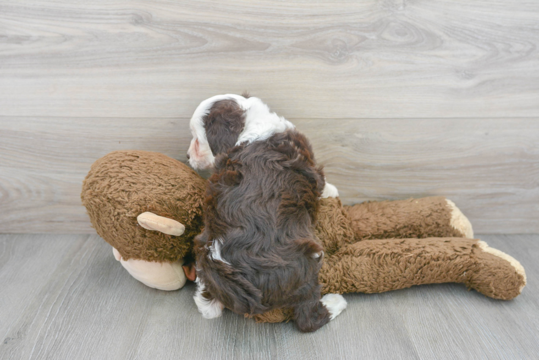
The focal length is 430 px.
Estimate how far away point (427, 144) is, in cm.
66.1
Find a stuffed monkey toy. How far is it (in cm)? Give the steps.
Location: (345, 233)
Opposite edges: (84, 203), (523, 269)
Apparent size = sqrt((523 - 84)**2 + (269 - 203)**2) = 444 px
Real size ~ 59.0 cm
Distance from the camera = focal length * real size / apparent size = 430 * 59.0 / 444 = 57.1 cm
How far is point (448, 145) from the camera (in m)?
0.663
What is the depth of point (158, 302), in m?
0.590
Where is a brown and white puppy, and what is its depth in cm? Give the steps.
Location: (258, 215)
Opposite edges: (235, 96), (301, 330)
Apparent size = sqrt((301 - 235)**2 + (330 - 96)**2) = 243 px
Real size ~ 28.5 cm
Distance from the camera = focal length * real size / apparent size = 430 * 28.5 / 243 = 50.4 cm
